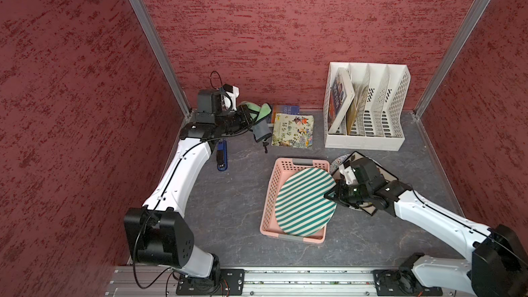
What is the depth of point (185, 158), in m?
0.52
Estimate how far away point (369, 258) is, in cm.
80.4
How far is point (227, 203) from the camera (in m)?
0.92
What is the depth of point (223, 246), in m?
0.83
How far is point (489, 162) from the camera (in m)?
0.83
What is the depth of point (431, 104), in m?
1.18
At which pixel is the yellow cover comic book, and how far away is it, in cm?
(356, 107), 92.1 cm
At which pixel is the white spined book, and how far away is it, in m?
(343, 95), 0.951 m
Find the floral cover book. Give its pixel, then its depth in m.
(289, 130), 1.130 m
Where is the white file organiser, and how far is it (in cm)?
(365, 106), 104.7 cm
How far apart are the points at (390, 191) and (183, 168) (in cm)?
49.1
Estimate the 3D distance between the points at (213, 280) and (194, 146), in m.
0.40
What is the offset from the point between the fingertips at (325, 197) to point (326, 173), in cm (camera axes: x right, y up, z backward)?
1.0, 7.3, -4.8
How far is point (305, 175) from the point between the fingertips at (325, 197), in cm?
13.1
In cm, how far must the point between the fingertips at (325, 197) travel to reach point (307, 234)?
13.4
